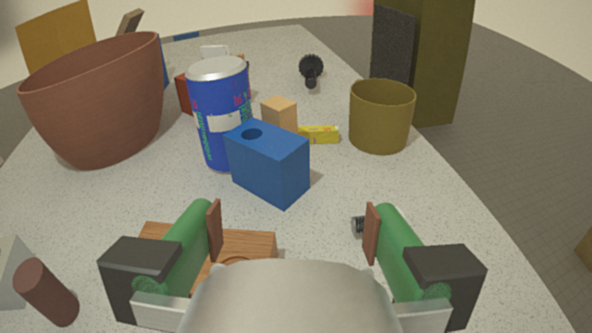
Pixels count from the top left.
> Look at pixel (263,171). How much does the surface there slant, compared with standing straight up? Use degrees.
0°
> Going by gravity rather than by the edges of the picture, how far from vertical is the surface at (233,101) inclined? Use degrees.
0°
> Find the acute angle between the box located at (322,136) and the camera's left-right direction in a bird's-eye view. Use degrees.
1°
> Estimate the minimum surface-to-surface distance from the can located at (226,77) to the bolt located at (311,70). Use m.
0.158 m
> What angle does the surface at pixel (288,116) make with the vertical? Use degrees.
0°
